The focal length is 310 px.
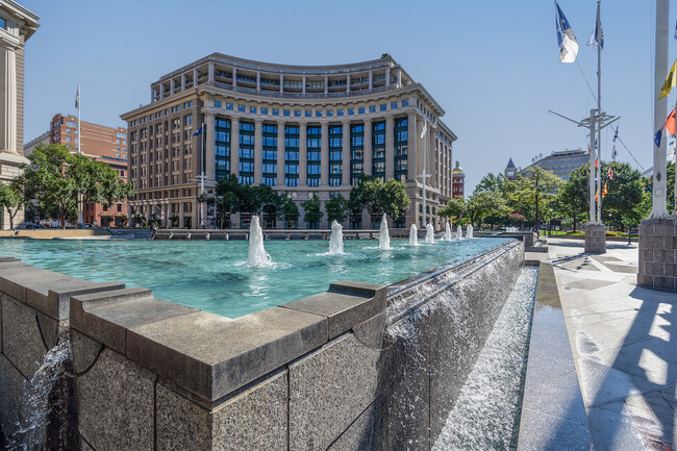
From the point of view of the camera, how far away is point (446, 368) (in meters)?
4.39

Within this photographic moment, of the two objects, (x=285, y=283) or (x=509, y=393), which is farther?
(x=285, y=283)

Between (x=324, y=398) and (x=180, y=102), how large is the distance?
3188 inches

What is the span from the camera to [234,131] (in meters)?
66.7

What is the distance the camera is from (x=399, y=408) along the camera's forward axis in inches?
126

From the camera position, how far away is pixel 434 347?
4.11 meters

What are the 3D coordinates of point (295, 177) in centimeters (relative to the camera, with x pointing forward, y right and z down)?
(7169, -989, -1097)

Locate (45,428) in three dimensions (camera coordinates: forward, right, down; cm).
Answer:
(272, -254, 176)

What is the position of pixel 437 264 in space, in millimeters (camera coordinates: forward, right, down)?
(10219, 3246, 1258)

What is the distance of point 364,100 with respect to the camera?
66812mm

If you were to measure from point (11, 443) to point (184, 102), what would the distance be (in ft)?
256

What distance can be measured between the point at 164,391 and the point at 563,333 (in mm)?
5775

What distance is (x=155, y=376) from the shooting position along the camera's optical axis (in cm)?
178

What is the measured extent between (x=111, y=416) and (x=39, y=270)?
3289 millimetres

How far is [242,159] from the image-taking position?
6894cm

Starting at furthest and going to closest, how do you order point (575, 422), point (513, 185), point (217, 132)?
point (217, 132)
point (513, 185)
point (575, 422)

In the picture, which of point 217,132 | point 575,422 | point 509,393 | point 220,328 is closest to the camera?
point 220,328

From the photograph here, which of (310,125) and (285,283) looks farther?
(310,125)

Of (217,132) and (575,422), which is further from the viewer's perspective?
(217,132)

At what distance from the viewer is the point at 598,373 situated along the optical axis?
13.9 ft

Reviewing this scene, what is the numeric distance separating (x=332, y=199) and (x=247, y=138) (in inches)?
1098

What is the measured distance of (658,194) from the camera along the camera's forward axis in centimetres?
1026

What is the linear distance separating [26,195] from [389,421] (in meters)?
49.1
